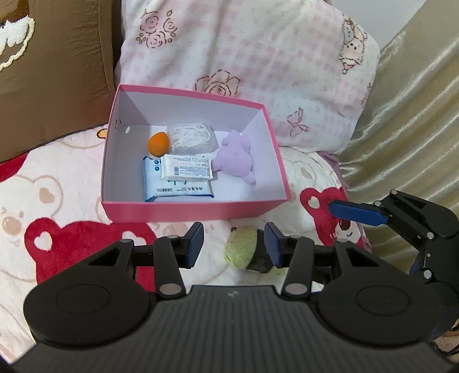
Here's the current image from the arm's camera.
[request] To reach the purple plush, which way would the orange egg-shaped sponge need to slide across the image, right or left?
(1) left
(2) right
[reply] 2
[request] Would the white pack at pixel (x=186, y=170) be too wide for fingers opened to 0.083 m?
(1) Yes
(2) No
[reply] 2
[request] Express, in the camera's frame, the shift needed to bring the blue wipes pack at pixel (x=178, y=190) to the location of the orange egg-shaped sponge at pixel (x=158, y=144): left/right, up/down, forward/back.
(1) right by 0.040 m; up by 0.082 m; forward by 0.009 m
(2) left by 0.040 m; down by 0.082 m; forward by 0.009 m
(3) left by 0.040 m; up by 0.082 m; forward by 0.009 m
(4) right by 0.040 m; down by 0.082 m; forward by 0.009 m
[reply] 3
